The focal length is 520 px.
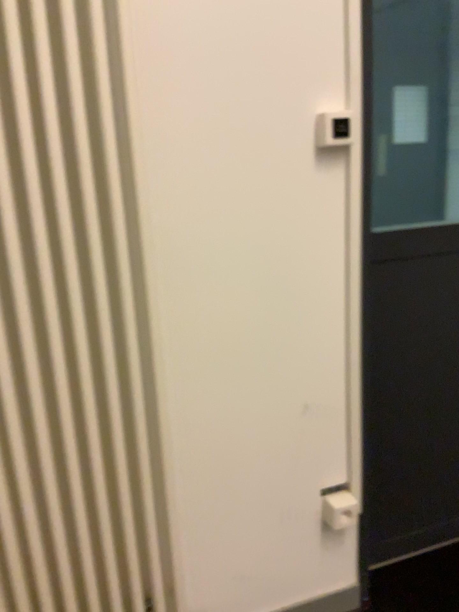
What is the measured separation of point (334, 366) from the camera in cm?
129

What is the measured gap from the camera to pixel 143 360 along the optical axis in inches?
42.3

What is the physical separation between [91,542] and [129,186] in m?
0.73

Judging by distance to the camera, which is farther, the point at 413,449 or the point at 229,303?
the point at 413,449

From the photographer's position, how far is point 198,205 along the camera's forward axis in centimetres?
110

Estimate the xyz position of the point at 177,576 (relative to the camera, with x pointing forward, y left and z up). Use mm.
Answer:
(1245, 124, -663)

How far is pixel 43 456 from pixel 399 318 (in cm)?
99

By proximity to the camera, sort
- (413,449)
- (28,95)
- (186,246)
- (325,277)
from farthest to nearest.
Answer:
(413,449) → (325,277) → (186,246) → (28,95)

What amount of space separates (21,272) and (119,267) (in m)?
0.18

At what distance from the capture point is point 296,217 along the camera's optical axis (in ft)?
3.87

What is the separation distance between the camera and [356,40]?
44.3 inches

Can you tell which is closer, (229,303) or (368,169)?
(229,303)

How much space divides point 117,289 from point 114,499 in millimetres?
449

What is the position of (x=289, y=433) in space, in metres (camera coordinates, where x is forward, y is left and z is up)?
(1.29, -0.15, -0.33)

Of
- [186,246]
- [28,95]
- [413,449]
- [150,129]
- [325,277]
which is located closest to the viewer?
[28,95]

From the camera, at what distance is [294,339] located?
1.24 meters

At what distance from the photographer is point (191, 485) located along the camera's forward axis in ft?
4.04

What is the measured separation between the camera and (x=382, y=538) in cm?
161

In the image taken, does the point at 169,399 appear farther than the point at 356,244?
No

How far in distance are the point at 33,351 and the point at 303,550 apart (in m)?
0.90

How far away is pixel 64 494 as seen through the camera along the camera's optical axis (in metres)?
1.08

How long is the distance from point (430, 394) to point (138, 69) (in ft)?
3.89

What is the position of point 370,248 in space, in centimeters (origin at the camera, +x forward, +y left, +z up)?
(133, -36, 13)
